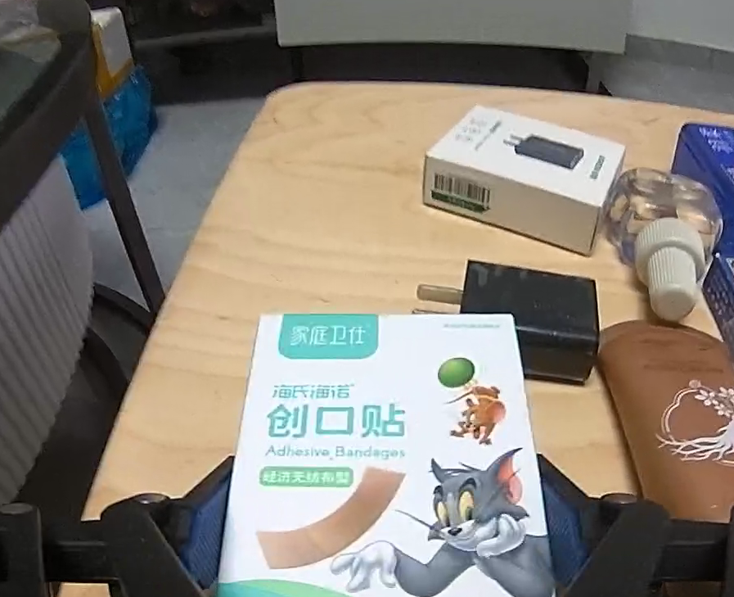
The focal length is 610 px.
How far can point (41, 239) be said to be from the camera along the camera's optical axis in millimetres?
352

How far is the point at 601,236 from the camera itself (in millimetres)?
242

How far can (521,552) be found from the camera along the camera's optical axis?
4.43 inches

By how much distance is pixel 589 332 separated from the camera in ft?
0.582

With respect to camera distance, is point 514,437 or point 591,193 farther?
point 591,193

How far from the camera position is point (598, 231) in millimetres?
234

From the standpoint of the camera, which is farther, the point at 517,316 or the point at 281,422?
the point at 517,316

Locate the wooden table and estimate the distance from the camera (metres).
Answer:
(308,196), 0.270 metres

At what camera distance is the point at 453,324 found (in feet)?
0.509

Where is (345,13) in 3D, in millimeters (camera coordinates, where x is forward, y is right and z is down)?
(919, -37, -465)

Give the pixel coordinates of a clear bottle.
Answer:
[659, 221]

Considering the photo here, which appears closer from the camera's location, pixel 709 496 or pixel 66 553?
pixel 66 553

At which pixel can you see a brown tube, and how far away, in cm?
(692,418), 14.9 cm

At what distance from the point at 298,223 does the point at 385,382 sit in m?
0.129

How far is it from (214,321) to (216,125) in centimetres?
101.5

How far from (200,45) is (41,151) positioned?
119.6 cm

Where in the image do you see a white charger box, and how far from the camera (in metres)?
(520, 172), 0.234 metres

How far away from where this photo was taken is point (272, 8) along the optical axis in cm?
105.6

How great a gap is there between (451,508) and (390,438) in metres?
0.021

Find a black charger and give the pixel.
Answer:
(529, 311)

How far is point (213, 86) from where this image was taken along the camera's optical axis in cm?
127.1

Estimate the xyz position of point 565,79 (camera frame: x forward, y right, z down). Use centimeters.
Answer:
(123.1, 43.0, -48.4)
